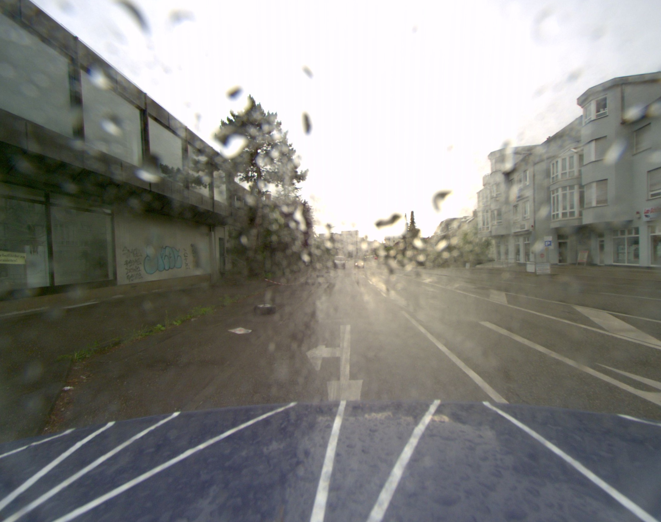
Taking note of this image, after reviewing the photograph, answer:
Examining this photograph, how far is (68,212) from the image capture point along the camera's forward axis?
28.8ft

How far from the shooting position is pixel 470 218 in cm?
5988

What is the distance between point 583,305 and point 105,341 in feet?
40.2

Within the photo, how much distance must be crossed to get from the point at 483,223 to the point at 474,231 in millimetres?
6903

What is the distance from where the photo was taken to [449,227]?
66.7 metres

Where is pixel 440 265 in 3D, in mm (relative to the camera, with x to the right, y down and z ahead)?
(16046, 734, 39472)

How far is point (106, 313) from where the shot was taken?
324 inches

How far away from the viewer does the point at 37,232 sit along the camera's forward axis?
7997 mm

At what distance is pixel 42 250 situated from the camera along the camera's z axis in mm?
8107

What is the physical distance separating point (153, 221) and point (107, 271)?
2626 millimetres

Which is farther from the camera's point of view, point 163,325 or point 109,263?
point 109,263

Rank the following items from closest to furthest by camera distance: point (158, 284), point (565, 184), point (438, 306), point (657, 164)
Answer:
point (438, 306), point (158, 284), point (657, 164), point (565, 184)

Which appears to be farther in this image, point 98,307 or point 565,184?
point 565,184

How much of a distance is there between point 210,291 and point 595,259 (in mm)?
26838

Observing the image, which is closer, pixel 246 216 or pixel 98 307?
pixel 98 307

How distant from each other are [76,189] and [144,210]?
12.8ft

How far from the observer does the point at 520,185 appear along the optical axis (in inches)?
1019

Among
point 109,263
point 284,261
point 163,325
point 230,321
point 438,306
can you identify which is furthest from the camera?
point 284,261

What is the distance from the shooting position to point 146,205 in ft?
34.7

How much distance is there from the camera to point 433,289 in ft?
43.3

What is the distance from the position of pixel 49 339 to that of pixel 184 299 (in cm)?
524

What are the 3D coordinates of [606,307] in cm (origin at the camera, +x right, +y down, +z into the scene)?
(802, 135, 765)

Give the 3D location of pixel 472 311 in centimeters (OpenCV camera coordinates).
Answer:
(412, 147, 782)
